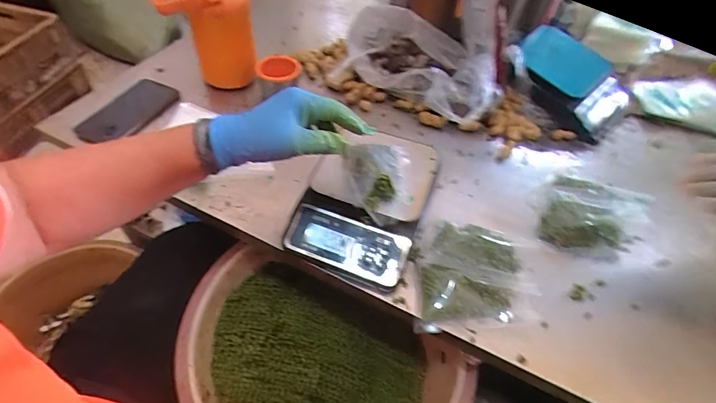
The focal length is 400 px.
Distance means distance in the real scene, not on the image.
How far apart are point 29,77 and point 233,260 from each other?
3.539 ft

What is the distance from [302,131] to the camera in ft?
1.315

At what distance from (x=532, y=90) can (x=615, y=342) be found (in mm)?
438

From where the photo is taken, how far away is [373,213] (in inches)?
18.70

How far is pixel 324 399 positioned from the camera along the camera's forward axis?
564 mm

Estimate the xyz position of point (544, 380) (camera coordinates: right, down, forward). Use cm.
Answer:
(19.3, 18.5, 41.4)

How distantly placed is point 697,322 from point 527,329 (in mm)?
255

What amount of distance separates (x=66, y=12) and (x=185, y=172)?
5.796 feet

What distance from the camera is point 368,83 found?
2.292ft

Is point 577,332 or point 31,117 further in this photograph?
point 31,117

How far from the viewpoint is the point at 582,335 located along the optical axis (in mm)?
449

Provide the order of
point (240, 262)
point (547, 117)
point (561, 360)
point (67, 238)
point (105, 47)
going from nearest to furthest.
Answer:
point (67, 238), point (561, 360), point (240, 262), point (547, 117), point (105, 47)

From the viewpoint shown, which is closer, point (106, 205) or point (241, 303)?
point (106, 205)

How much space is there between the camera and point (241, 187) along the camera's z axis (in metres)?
0.561

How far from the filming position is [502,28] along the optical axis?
63.0 centimetres

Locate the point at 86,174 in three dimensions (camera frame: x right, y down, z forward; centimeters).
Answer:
(-24.3, -2.4, 35.9)

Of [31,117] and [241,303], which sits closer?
[241,303]

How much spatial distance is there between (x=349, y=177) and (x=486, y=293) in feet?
0.673

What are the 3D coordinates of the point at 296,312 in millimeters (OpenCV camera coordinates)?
(-90, 162, 584)

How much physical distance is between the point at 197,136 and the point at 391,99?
1.384 feet

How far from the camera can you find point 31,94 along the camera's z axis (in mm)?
1184

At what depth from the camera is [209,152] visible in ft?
1.271

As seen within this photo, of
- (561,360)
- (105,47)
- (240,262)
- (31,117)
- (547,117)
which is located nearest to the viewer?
(561,360)
